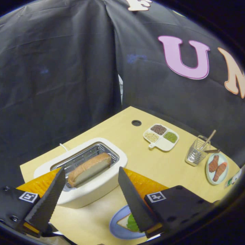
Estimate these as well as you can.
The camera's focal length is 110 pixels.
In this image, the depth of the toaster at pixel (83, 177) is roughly 15 cm.
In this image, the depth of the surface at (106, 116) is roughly 88 cm.
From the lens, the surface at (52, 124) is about 60 cm away.
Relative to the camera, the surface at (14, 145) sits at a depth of 44 cm.
